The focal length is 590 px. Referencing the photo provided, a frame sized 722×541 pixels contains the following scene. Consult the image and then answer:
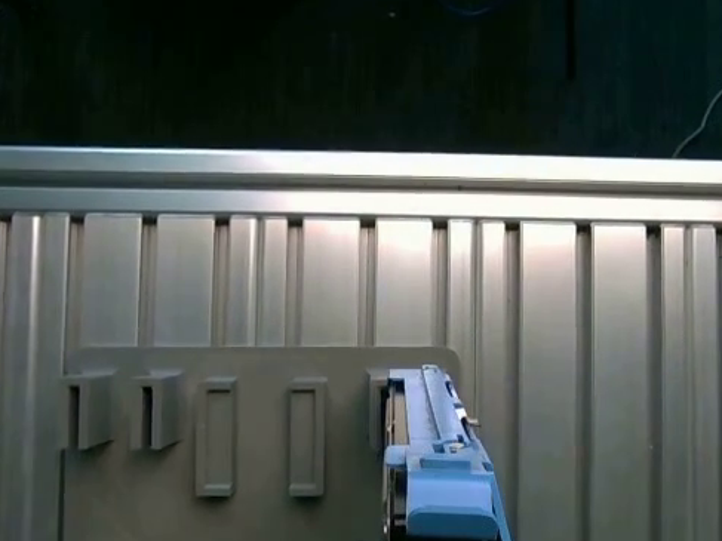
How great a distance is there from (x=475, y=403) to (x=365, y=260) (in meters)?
0.099

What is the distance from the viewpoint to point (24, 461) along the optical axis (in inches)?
12.48

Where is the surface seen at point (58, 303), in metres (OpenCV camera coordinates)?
(-0.163, 0.018, 0.326)

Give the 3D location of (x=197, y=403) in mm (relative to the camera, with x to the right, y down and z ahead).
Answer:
(-83, 68, 300)

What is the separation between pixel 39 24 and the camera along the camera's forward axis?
1259mm

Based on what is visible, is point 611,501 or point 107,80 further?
point 107,80

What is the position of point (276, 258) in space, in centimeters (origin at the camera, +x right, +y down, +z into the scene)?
(-4.5, -0.6, 32.4)

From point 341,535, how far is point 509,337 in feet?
0.454

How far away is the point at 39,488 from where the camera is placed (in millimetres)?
315

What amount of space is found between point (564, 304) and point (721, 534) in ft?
0.504

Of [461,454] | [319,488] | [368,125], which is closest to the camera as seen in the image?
[461,454]

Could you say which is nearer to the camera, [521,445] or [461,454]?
[461,454]

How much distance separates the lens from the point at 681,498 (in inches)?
11.86

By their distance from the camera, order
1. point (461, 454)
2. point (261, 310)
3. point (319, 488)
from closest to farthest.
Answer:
point (461, 454), point (319, 488), point (261, 310)

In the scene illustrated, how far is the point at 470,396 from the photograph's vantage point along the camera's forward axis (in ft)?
1.021

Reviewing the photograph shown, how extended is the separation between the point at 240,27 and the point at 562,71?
2.155ft

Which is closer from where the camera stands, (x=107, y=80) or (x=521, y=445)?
(x=521, y=445)

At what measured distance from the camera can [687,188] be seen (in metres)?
0.321

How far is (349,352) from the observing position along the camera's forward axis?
0.310 meters

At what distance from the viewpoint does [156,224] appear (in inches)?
13.11

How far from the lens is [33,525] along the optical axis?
1.027 feet

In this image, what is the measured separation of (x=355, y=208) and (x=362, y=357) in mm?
82

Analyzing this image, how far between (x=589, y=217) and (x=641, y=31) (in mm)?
1082
